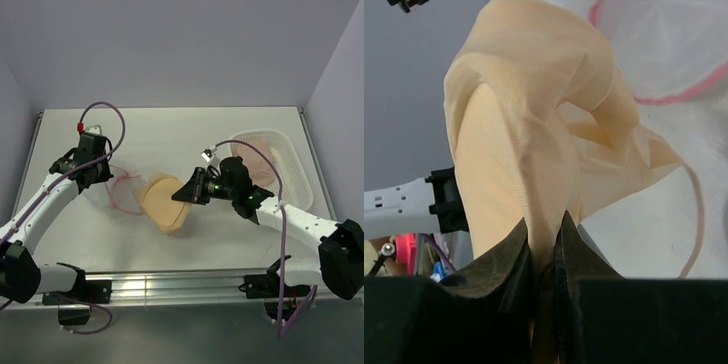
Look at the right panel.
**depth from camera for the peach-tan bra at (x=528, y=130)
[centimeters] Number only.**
11.7

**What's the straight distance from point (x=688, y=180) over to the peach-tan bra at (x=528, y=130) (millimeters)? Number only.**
216

